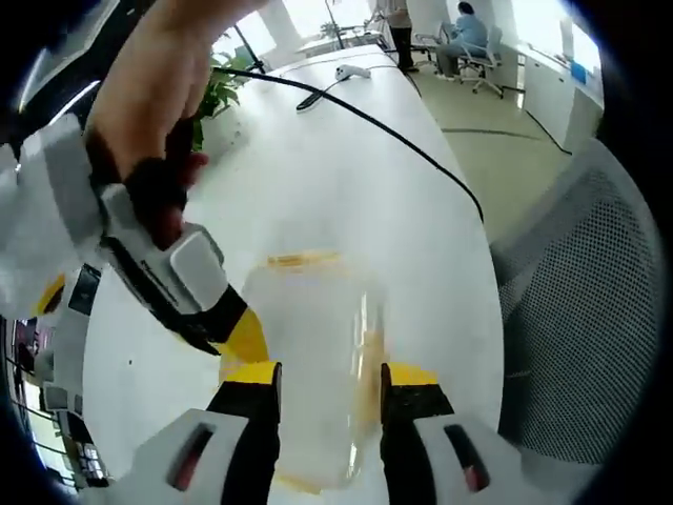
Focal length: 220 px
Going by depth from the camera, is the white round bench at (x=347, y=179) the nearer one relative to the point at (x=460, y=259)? no
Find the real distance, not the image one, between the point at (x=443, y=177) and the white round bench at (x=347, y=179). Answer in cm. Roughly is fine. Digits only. 14
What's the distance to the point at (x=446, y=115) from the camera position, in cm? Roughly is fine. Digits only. 149
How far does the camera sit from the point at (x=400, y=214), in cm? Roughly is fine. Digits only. 26
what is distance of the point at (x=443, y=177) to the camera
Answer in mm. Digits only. 263
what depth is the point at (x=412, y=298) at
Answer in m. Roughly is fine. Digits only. 0.21
